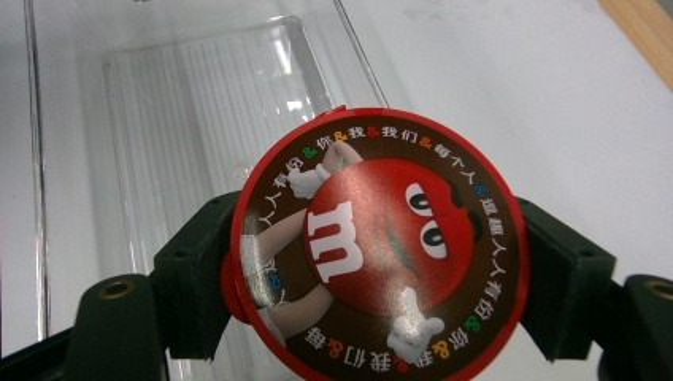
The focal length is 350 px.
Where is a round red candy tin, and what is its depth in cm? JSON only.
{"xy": [376, 265], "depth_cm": 7.8}
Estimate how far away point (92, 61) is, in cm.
25.0
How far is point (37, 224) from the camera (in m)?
0.20
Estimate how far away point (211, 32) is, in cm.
26.8
